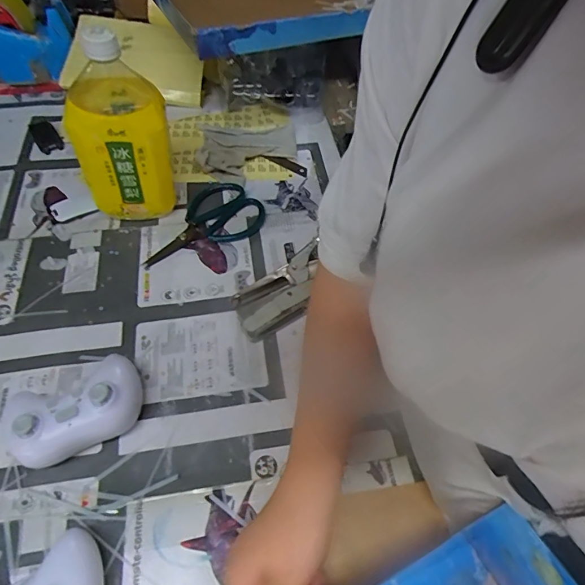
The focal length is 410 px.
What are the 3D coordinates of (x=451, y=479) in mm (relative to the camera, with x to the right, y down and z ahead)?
(116, 137, 302)

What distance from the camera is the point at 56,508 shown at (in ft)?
1.121

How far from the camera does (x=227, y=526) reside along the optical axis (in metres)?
0.335

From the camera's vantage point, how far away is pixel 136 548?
328 millimetres

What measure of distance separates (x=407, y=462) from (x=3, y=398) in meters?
0.383

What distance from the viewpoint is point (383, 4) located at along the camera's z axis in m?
0.217

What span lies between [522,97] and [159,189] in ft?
1.348

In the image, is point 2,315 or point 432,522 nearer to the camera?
point 432,522

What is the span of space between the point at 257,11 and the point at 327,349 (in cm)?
61.0

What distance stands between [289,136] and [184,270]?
273 millimetres

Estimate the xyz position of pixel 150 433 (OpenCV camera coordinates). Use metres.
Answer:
(-0.129, 0.128, 0.375)

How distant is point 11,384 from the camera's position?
40.1 cm

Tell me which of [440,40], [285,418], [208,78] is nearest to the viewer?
[440,40]

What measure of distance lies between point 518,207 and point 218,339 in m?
0.331

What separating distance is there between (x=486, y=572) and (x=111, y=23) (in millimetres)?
825

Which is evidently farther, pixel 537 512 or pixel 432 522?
pixel 432 522

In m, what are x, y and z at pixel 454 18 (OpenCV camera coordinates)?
(0.067, -0.114, 0.172)

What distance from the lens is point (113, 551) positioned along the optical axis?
1.069 ft

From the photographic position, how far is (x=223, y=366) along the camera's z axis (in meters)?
0.414

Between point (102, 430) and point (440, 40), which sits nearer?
point (440, 40)

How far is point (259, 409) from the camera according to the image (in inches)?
15.36

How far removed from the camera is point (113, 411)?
0.349m

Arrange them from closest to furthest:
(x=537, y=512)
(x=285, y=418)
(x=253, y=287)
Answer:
(x=537, y=512), (x=285, y=418), (x=253, y=287)
